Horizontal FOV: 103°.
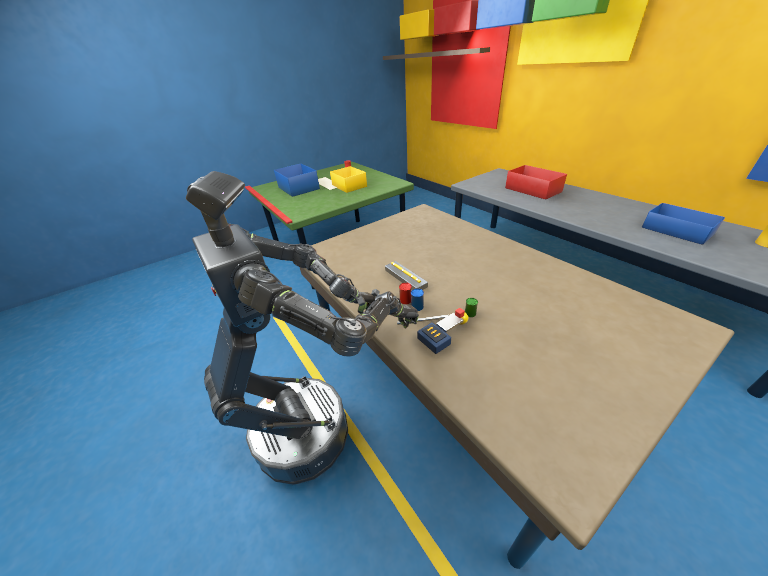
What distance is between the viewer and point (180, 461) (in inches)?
69.37

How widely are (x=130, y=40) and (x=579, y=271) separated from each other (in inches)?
160.79

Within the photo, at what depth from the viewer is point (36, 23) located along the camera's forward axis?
242.4 centimetres

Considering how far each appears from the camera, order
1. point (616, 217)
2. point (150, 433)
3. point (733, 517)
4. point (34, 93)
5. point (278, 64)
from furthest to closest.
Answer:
1. point (278, 64)
2. point (34, 93)
3. point (616, 217)
4. point (150, 433)
5. point (733, 517)

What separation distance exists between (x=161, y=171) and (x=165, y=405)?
2.553 m

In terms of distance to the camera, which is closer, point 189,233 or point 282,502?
point 282,502

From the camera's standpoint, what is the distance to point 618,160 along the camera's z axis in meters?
2.760

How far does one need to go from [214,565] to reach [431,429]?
119.9 cm

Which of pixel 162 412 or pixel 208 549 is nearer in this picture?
pixel 208 549

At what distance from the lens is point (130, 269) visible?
3.542 m

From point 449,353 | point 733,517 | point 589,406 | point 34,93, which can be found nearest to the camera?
point 589,406

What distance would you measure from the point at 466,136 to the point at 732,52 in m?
2.337

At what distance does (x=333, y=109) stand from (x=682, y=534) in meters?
4.786

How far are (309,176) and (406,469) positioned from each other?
2.561 meters

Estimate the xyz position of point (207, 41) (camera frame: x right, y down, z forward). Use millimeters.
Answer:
(-1746, -2439, 3041)

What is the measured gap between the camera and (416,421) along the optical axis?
1.854m

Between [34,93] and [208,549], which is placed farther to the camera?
[34,93]

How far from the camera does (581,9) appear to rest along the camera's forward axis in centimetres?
222.7

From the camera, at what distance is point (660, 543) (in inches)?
52.55

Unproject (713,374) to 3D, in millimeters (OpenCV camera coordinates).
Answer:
(2105, 553, 1964)

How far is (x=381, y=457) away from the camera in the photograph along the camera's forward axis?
1702mm

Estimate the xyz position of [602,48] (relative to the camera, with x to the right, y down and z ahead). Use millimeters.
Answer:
(1785, -1956, 2511)

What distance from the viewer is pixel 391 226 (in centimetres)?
222.5
